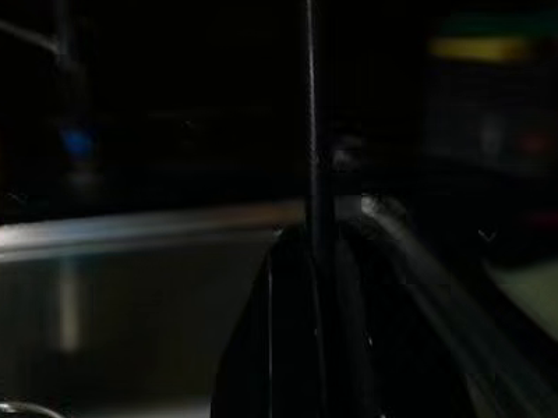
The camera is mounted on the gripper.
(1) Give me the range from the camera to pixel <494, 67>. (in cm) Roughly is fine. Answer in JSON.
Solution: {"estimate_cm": 50}
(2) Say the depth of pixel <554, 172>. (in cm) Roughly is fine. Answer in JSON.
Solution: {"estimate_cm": 51}
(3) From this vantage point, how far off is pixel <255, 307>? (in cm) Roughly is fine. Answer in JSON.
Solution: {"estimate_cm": 9}
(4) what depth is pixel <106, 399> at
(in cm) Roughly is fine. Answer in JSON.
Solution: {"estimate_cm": 52}
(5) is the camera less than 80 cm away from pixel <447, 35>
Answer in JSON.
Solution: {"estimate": true}
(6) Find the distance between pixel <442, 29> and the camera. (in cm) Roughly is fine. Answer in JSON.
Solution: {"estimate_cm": 52}
